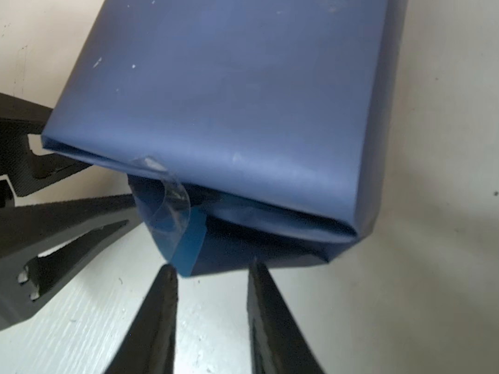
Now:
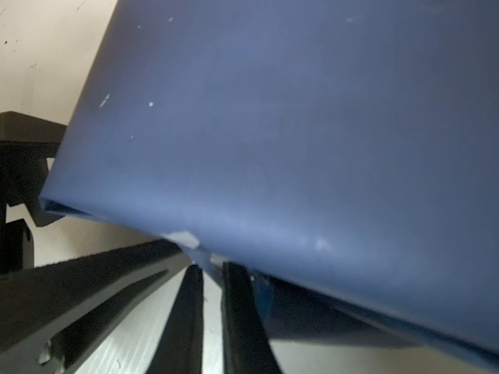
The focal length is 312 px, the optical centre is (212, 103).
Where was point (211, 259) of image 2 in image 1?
moved
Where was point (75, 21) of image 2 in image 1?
[64, 6]
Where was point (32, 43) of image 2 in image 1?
[21, 27]
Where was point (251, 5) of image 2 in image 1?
out of view
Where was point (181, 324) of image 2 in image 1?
on the gripper
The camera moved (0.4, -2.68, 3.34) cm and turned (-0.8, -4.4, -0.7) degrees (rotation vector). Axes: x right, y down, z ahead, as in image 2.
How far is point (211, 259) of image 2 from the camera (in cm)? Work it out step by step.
Same point in image 1: it moved, so can't triangulate
Estimated depth ≈ 8.2 cm
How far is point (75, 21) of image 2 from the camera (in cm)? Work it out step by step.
Same point in image 1: (64, 6)
Lens distortion: small, but non-square pixels can throw off triangulation
Estimated depth ≈ 29.7 cm
